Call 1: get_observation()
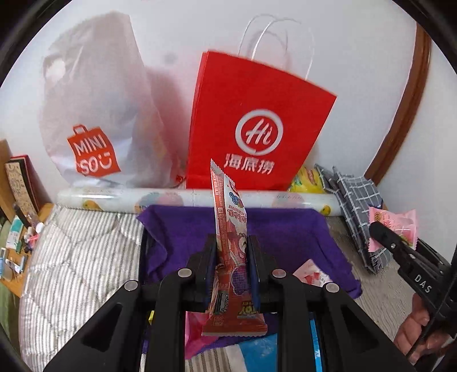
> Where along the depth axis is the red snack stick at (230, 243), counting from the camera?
10.1 centimetres
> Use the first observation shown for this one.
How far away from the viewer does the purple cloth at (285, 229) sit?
33.6 centimetres
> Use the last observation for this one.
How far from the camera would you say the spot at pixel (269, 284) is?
7.1 centimetres
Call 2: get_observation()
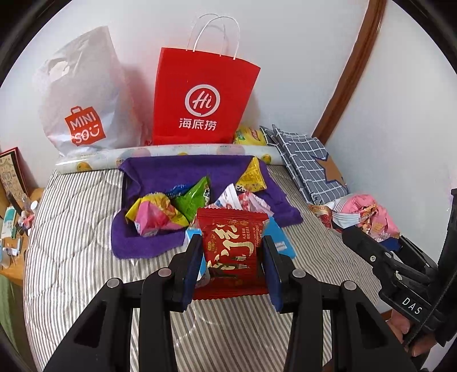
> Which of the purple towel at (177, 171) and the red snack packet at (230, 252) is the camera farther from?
the purple towel
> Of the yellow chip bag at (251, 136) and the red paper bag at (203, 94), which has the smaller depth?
the red paper bag
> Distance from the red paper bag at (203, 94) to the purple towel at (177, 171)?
19.4 centimetres
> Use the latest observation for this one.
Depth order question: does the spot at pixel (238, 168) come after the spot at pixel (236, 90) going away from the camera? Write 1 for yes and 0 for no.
1
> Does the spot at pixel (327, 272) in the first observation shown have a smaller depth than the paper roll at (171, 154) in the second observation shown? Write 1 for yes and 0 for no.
1
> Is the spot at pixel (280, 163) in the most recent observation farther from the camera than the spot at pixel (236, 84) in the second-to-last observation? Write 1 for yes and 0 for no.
1
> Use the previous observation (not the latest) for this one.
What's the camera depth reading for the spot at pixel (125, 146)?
22.0 centimetres
